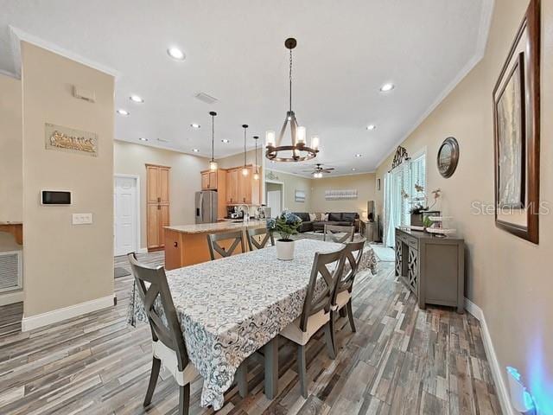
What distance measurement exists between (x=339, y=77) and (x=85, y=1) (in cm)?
256

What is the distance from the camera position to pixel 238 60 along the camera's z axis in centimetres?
243

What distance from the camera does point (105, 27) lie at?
2025 mm

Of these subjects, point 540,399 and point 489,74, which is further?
point 489,74

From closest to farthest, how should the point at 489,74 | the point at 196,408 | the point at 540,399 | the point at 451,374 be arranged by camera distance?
the point at 540,399, the point at 196,408, the point at 451,374, the point at 489,74

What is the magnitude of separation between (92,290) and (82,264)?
351 millimetres

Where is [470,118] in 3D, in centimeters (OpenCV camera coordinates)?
(226, -103, 249)

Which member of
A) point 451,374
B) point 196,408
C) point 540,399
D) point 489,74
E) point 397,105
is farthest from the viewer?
point 397,105

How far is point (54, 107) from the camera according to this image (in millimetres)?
2387

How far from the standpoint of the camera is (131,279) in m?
3.81

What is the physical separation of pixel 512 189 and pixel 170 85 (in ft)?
12.0

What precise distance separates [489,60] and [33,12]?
4198mm

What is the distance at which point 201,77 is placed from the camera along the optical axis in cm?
275

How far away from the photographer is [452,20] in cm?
189

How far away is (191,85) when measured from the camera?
9.61 ft

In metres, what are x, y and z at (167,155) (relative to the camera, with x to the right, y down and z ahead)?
(-3.16, -1.51, 6.18)

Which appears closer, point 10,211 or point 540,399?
point 540,399

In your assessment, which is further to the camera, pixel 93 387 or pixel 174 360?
pixel 93 387

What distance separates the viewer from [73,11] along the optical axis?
1.88 metres

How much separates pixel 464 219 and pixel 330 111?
250 cm

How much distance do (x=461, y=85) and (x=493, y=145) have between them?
1476 millimetres

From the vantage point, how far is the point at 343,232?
3.23 meters

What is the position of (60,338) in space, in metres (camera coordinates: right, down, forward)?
(-2.15, 1.30, 2.12)
